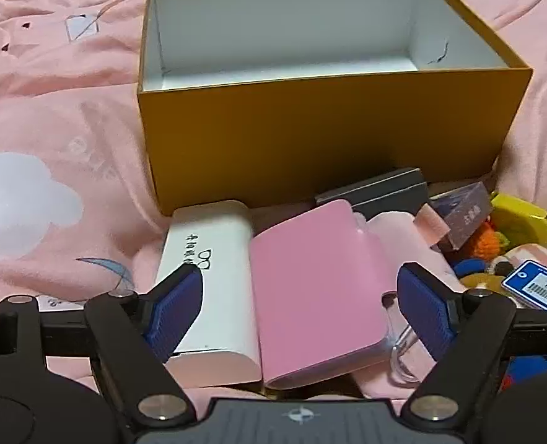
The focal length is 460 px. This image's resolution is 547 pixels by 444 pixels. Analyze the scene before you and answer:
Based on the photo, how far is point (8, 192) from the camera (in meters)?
0.233

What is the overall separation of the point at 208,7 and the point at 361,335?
1.136 ft

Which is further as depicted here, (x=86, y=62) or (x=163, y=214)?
(x=86, y=62)

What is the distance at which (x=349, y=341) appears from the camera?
204 millimetres

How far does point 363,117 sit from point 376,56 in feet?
0.708

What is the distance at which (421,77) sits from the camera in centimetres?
28.1

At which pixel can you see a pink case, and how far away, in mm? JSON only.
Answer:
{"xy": [319, 294], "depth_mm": 228}

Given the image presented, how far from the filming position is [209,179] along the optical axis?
31.4cm

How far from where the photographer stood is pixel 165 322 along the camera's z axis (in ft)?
0.340

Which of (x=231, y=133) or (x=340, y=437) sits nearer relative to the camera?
(x=340, y=437)

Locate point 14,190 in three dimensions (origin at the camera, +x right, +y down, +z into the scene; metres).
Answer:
(-0.149, -0.014, 0.236)

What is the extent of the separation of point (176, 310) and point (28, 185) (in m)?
0.186

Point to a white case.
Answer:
(209, 275)

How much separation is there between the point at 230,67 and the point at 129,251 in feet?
0.830

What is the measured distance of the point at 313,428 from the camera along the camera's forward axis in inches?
2.39

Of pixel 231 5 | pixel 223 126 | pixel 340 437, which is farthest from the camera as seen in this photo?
pixel 231 5

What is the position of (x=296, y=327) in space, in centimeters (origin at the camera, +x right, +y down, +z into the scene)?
(1.1, 5.2, 22.3)

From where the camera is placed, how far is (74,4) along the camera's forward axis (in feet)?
1.705

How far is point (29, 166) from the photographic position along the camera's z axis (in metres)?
0.259
